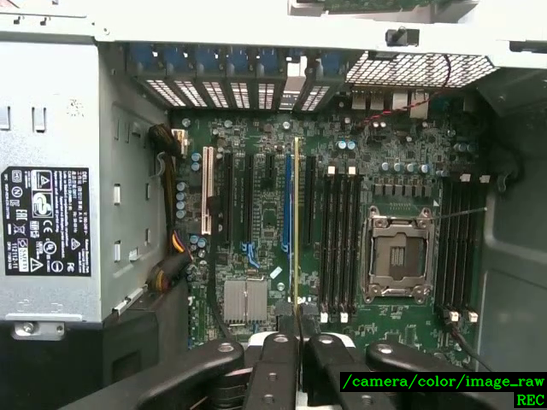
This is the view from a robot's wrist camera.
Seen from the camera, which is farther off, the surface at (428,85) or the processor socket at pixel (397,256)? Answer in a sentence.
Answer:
In this photo, of the surface at (428,85) and the processor socket at pixel (397,256), the more distant one is the processor socket at pixel (397,256).
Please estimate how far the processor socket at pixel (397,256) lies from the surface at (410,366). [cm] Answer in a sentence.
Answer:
The processor socket at pixel (397,256) and the surface at (410,366) are 27.5 centimetres apart.
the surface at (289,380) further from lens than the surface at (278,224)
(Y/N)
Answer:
N.
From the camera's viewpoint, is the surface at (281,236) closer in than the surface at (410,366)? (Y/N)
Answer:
N.
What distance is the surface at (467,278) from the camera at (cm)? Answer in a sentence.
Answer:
Looking through the camera, the surface at (467,278) is about 35.6 centimetres away.
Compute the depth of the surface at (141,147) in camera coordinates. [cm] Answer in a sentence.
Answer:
Measured from the camera, the surface at (141,147) is 26.7 centimetres away.
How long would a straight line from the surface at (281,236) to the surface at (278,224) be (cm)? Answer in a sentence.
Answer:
The segment joining the surface at (281,236) and the surface at (278,224) has a length of 1.3 centimetres.
